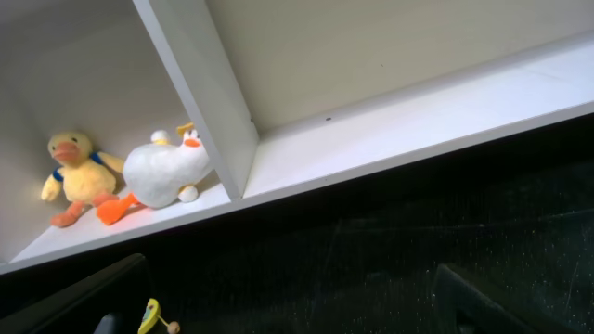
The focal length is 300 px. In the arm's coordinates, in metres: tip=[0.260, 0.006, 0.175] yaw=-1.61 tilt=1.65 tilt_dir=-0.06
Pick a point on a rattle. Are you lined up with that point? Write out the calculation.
Rattle: at (151, 318)
Going straight down, the gripper lands: below the image
Gap right in the image ≈ -0.215 m
Gap up in the image ≈ 0.109 m
Image right, in the arm's axes = (cos(yaw), sin(yaw)) = (cos(-1.61), sin(-1.61)) = (-0.039, -0.999)
Image up, in the arm's axes = (-sin(yaw), cos(yaw)) = (0.999, -0.039)
Move = gap right × image right + gap up × image up = -0.215 × (-0.039, -0.999) + 0.109 × (0.999, -0.039) = (0.117, 0.211) m
New position = tip + move = (0.260, 0.006) + (0.117, 0.211) = (0.377, 0.217) m
Length of the move = √(0.117² + 0.211²) = 0.241 m
Lined up (within 0.02 m)? 0.241 ≥ 0.02, so no
